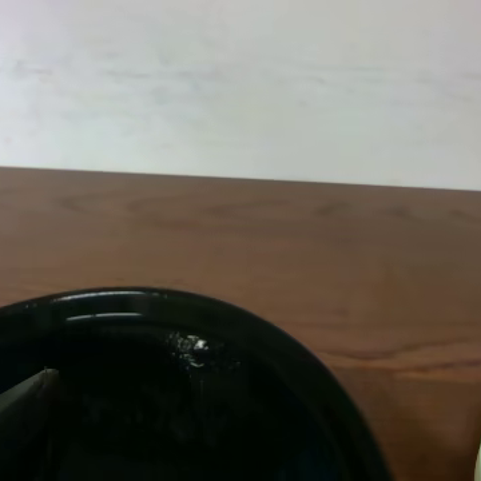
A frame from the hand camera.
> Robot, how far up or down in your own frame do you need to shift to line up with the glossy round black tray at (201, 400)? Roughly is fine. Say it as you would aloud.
Fourteen centimetres down
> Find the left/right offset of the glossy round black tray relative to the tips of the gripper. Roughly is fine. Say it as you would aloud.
Five centimetres left
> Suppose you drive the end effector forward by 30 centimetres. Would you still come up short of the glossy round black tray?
No
